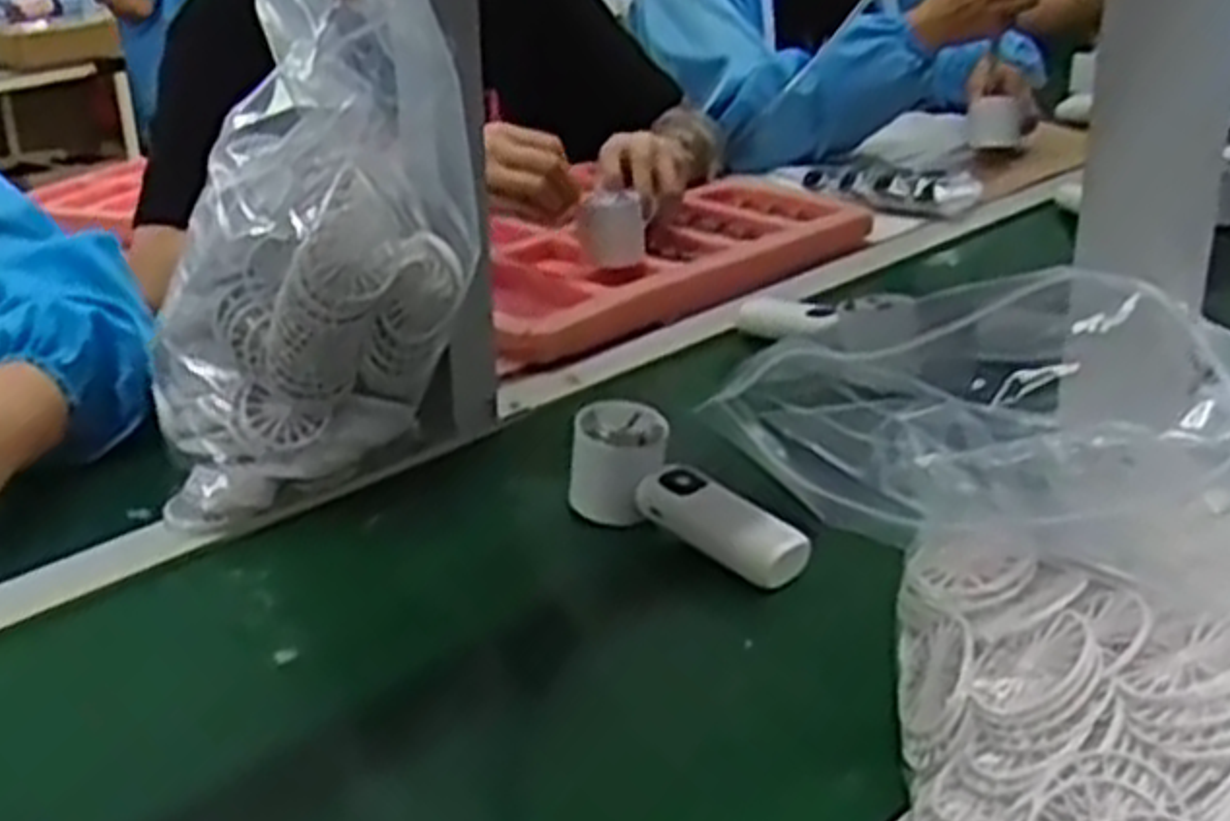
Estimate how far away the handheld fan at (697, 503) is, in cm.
76.2
